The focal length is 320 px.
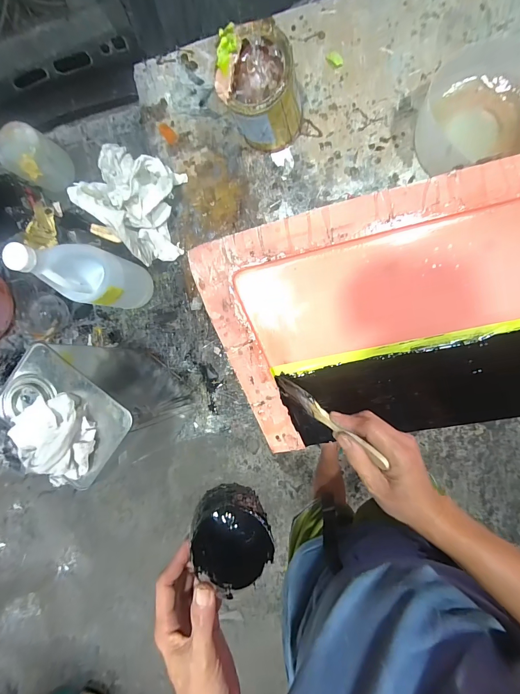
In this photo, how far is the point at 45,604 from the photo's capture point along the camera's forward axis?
1423mm

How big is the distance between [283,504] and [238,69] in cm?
132.8

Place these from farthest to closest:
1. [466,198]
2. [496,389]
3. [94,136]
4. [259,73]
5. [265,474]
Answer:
[265,474] → [94,136] → [496,389] → [259,73] → [466,198]

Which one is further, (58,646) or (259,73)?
(58,646)

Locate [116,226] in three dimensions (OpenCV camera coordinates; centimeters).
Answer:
(-21.3, -17.9, 47.6)

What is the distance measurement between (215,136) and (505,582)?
69.9 cm

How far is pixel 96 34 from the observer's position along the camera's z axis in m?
0.973

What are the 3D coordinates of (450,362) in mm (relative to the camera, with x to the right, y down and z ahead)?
(325, 26, 548)

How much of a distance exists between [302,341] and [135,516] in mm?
1399

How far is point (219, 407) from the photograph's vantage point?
555mm

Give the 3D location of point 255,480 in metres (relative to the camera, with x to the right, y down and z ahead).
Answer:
(-0.019, 0.541, 1.300)

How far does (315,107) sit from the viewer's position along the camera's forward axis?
0.524 m

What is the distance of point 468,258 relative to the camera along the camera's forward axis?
1.201ft

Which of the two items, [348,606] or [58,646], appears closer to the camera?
[348,606]

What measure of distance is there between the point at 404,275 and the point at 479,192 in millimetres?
111

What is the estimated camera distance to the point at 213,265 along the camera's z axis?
0.386 meters

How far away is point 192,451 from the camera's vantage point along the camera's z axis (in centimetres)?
133.9

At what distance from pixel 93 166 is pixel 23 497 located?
1481 mm

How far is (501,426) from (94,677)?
77.47 inches

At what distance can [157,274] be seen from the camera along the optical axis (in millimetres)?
595

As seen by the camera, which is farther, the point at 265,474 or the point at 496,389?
the point at 265,474

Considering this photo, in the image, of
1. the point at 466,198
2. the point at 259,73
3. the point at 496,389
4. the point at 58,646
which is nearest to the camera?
the point at 466,198

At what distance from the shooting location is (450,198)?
35.1 cm
